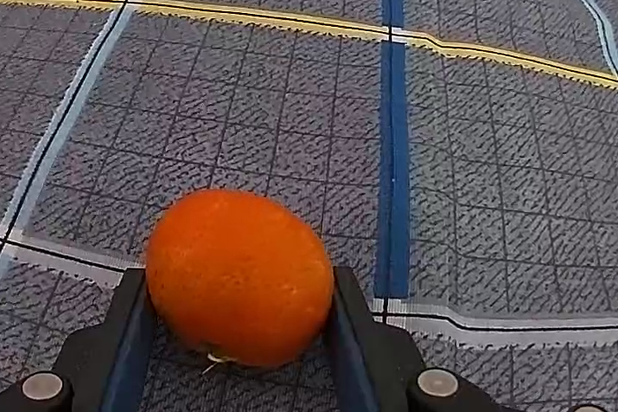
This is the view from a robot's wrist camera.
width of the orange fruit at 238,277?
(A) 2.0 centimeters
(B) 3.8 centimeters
B
